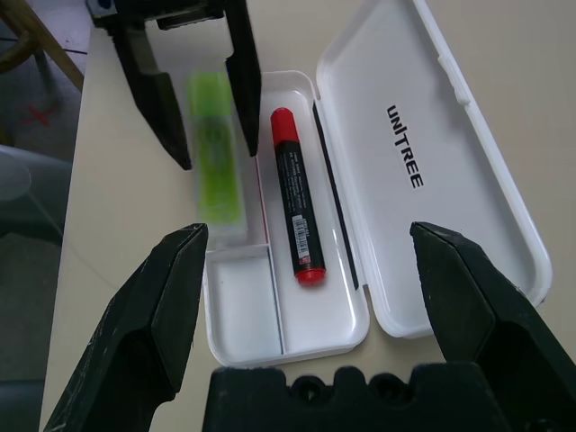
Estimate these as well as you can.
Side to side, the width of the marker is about 17 mm.
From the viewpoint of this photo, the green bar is 200 mm away.
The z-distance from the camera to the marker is 213 mm.
